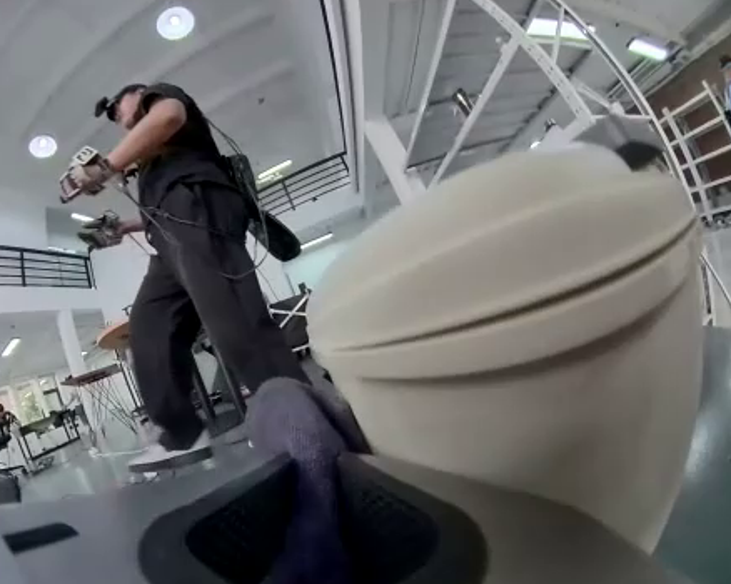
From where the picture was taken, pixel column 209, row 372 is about 1.81 m away.
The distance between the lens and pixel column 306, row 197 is 5.25 m.
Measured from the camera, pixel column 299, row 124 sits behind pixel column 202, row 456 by 5.45 m.
